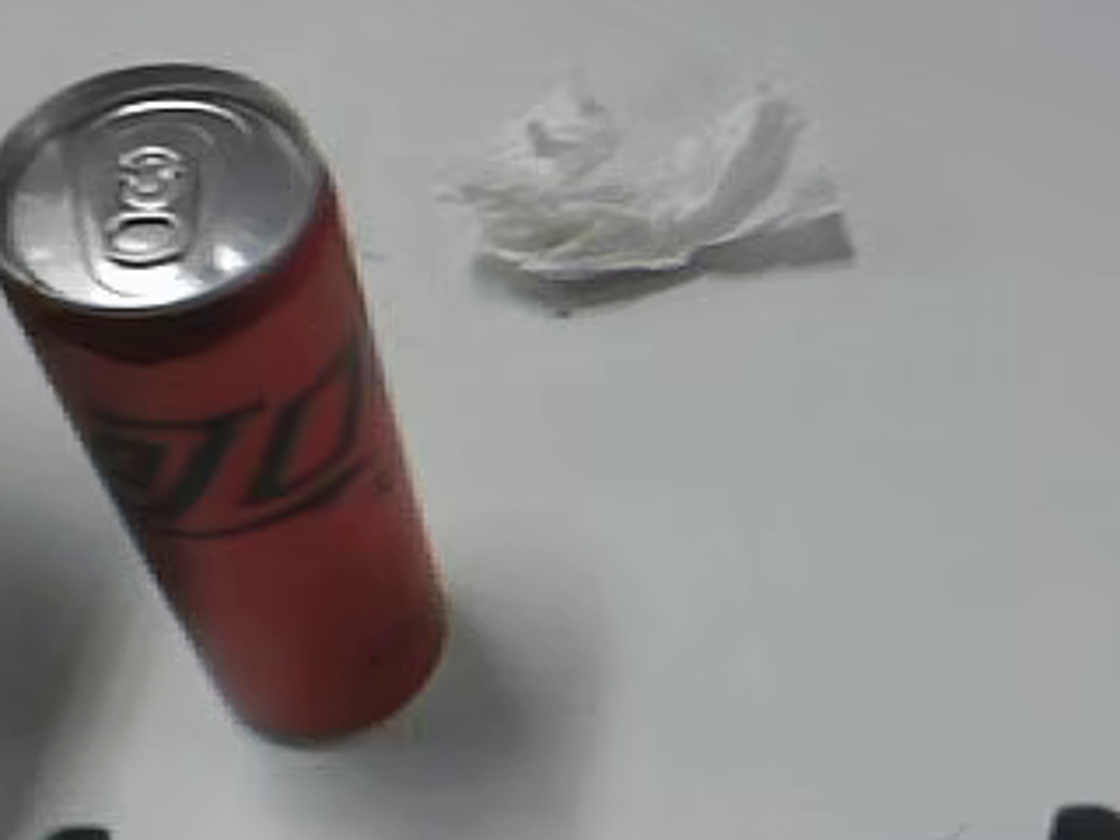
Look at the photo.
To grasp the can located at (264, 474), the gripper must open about 5 centimeters.
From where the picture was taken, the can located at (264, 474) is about 30 centimeters away.
